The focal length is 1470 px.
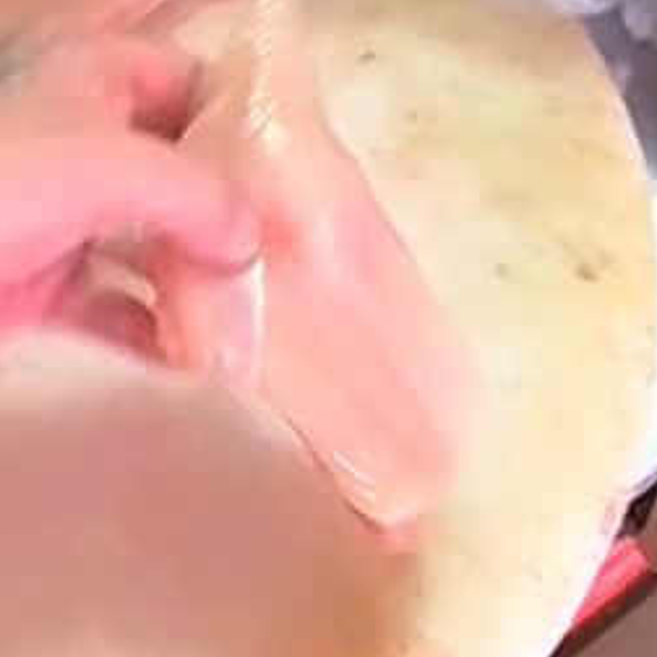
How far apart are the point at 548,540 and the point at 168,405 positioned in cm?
13.8

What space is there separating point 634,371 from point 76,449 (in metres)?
0.192

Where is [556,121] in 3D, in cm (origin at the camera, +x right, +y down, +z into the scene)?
(8.3, -7.5, 52.4)

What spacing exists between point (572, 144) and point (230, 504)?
173mm

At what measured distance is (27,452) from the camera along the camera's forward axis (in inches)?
20.41

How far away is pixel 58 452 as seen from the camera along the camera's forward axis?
51.7 cm

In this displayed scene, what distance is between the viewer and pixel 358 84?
546 mm

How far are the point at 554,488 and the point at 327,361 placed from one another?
12.5cm

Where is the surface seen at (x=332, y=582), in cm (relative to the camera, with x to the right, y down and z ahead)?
(0.2, 8.3, 48.9)

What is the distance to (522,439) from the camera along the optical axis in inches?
19.39

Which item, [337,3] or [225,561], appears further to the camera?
[337,3]

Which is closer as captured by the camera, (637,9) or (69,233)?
(69,233)

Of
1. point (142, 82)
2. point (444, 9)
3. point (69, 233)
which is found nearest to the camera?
point (69, 233)

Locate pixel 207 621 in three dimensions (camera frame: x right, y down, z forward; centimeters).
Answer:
(-3.8, 9.4, 48.8)

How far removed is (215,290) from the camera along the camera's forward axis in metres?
0.387

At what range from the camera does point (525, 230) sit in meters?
0.516

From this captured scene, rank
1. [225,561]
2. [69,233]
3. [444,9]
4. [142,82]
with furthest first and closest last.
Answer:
[444,9] → [225,561] → [142,82] → [69,233]

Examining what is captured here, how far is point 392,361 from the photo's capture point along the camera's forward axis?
1.317 ft

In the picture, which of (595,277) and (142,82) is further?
(595,277)

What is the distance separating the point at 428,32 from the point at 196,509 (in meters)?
0.198

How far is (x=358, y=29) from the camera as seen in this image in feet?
1.821

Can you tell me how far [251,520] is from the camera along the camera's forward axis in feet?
1.638

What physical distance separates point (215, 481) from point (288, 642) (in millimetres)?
60
